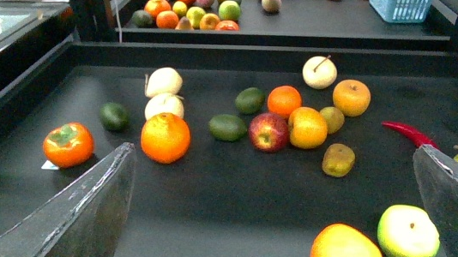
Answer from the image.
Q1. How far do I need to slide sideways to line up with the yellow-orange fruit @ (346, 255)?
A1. 12.3 cm right.

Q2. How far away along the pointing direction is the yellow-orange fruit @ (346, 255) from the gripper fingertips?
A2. 19.0 cm.

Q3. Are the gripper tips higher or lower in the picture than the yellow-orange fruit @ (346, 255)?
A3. Higher.

